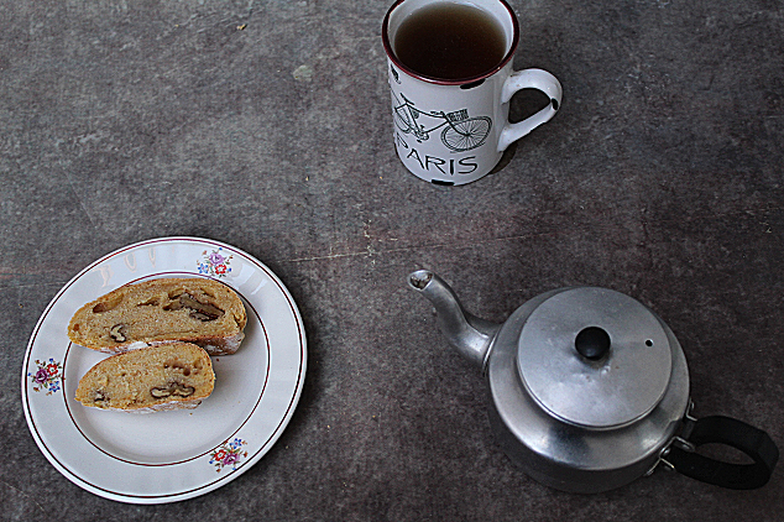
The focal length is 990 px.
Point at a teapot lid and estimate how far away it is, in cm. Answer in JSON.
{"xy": [594, 358], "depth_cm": 55.4}
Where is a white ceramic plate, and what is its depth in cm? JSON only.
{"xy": [171, 433], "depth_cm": 68.3}
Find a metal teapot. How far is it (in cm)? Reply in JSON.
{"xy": [594, 392], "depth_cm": 56.1}
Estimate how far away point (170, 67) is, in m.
0.866
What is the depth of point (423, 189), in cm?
78.2
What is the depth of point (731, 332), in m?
0.711
